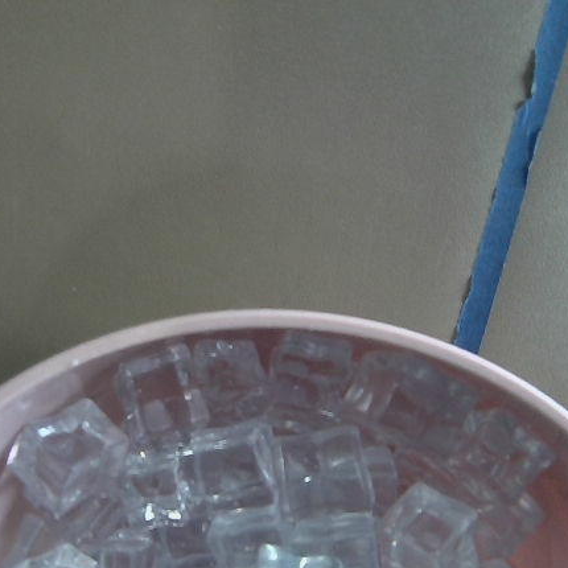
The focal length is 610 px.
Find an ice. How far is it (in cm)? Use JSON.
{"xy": [68, 455], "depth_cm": 17.3}
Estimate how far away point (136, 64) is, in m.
0.212
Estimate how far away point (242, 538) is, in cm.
17.4
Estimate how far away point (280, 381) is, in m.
0.175
